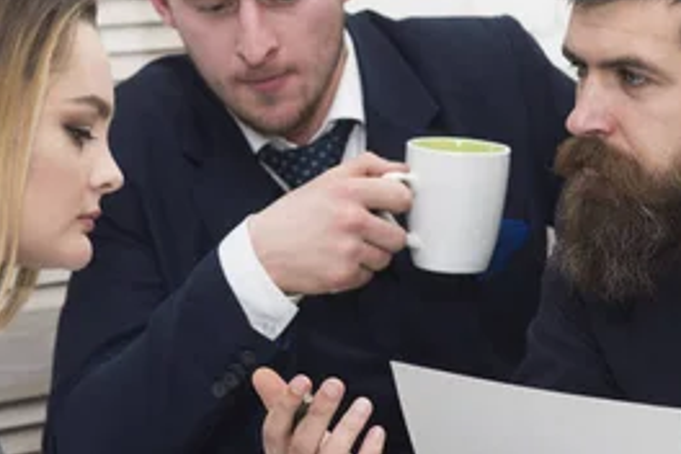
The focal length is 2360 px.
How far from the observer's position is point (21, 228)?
1.81 metres

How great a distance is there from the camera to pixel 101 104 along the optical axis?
1.85 meters

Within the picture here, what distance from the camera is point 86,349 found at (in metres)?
2.59

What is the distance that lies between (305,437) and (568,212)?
37cm

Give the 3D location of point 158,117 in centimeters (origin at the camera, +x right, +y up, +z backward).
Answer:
(-21, 13, -276)

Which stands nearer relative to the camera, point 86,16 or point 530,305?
point 86,16

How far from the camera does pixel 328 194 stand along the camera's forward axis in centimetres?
242

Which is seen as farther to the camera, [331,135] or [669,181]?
[331,135]

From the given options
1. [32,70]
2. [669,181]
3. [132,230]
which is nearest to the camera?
[32,70]

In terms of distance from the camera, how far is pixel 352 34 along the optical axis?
285cm

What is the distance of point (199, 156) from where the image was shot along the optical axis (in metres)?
2.73

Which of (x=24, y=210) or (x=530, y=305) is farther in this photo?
(x=530, y=305)

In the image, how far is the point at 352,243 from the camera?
2.42 metres

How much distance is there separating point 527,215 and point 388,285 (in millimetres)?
208

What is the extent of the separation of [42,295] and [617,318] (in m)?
1.11

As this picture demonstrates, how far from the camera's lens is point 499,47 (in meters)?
2.90

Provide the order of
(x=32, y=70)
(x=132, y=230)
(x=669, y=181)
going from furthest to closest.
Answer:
(x=132, y=230)
(x=669, y=181)
(x=32, y=70)

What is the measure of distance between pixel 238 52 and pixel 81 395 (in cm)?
43

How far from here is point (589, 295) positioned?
233 centimetres

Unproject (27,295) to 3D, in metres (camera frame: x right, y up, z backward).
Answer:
(-0.26, -0.06, -1.94)

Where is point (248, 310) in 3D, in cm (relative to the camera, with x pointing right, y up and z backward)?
(-9, -9, -245)

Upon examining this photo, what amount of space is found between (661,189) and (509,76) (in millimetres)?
663

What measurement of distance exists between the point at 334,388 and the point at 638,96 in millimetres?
462
